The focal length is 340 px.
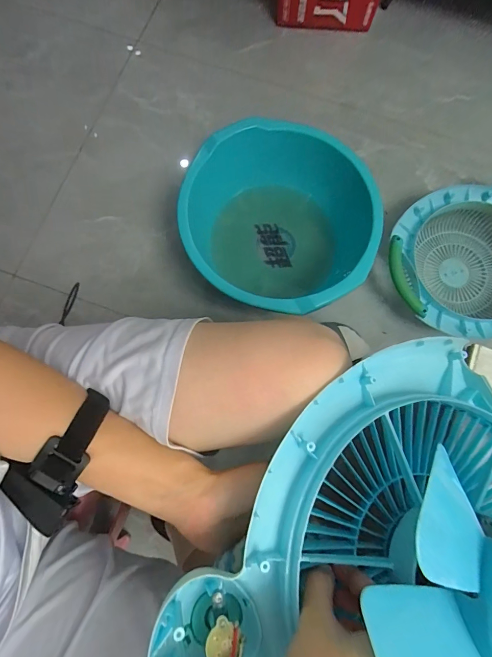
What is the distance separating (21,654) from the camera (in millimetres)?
290

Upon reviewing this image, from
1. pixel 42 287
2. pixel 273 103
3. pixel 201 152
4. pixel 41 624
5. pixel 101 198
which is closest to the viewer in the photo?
pixel 41 624

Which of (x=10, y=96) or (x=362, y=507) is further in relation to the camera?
(x=10, y=96)

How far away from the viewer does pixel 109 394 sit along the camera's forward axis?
30.7cm

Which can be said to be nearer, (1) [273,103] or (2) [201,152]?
(2) [201,152]

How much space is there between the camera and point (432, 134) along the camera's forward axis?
100.1cm

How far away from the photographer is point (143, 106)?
938mm

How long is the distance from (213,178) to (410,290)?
20.36 inches

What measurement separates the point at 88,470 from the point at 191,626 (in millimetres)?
140

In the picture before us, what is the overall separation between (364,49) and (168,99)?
0.664 meters

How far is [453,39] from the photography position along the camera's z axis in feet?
3.429

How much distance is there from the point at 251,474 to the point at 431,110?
1.193m

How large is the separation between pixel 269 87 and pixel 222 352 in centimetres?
109.6

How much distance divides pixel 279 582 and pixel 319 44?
1.397 m

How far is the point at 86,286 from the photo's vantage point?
0.837m

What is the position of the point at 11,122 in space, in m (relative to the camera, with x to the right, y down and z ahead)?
(-0.707, -0.621, 1.035)

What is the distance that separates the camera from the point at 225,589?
0.859 feet

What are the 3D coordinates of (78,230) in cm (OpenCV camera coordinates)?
(-43.0, -25.3, 88.2)

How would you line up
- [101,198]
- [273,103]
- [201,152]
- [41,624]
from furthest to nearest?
[273,103] > [101,198] > [201,152] > [41,624]

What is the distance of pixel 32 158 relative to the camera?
963mm

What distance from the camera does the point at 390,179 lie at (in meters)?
0.964

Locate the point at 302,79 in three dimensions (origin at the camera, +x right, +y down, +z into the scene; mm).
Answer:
(181, -800, 1101)

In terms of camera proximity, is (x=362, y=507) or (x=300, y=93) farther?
(x=300, y=93)
